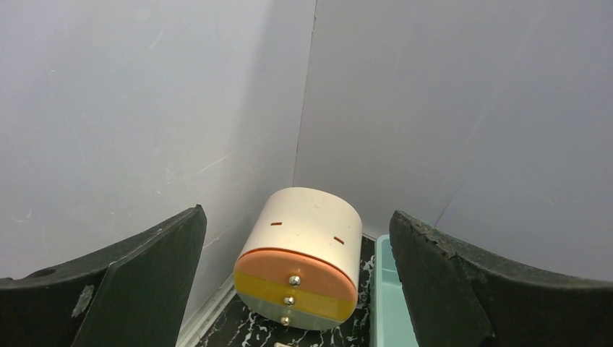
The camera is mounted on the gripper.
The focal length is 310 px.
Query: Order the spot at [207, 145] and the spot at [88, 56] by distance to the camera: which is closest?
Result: The spot at [88, 56]
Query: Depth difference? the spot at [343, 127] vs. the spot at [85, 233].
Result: 0.412 metres
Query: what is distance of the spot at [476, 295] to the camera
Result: 0.076 metres
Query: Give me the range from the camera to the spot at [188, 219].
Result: 0.127 metres
